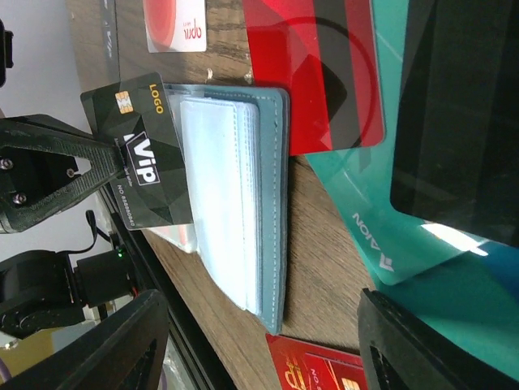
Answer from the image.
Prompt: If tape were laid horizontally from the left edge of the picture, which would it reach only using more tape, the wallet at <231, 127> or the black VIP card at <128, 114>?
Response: the wallet

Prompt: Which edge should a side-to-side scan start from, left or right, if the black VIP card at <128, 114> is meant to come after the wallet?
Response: right

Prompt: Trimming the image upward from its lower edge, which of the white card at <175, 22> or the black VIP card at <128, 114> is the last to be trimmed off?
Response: the white card

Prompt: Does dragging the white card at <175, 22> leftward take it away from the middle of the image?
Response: yes

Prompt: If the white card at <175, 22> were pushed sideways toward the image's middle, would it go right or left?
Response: right

